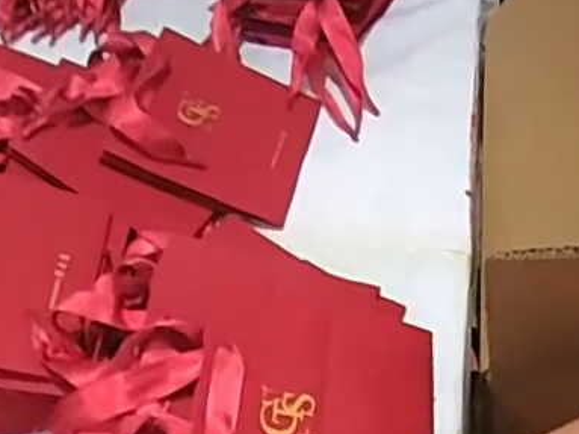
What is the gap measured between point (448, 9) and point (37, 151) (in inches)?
14.94

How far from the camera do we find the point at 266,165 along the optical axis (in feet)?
2.153

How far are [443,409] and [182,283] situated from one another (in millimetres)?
178

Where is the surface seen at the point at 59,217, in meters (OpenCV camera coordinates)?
(-0.153, 0.000, 0.592)

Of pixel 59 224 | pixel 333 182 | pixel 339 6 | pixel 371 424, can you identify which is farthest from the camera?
pixel 339 6

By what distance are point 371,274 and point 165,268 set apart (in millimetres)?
144

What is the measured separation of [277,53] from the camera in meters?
0.785

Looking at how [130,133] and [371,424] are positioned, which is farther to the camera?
[130,133]

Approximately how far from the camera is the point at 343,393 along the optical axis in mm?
490

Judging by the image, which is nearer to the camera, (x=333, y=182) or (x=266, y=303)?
(x=266, y=303)

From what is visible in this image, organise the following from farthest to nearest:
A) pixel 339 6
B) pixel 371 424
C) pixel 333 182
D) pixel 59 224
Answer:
pixel 339 6, pixel 333 182, pixel 59 224, pixel 371 424

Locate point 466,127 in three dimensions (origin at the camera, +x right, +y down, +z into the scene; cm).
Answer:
(14.1, -7.1, 69.5)

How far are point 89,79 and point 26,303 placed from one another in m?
0.200

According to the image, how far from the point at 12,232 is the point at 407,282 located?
0.845ft

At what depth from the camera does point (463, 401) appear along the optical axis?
525 millimetres

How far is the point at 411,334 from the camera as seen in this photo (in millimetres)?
520

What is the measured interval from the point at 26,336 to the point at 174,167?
0.171m

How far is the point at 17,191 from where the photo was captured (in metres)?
0.593

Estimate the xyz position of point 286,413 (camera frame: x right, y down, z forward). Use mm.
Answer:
(-2, 109, 479)

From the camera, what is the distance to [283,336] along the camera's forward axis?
50.2cm

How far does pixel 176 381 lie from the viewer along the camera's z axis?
0.481m

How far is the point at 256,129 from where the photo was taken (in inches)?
26.85

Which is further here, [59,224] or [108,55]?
[108,55]
